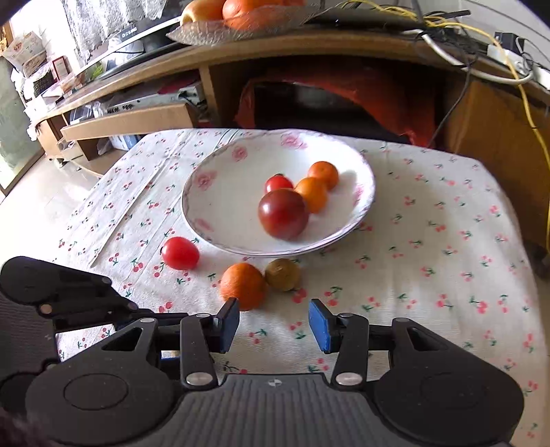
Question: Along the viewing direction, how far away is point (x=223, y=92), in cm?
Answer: About 38.4 centimeters.

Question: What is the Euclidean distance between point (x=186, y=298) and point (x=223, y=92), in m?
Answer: My estimate is 0.358 meters.

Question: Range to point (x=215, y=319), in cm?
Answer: 10.3 centimeters from the camera.

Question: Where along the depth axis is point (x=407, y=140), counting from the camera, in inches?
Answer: It's 13.9 inches away.

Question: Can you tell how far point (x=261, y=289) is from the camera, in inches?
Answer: That's 7.1 inches.

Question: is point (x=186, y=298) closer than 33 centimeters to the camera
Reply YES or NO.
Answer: YES

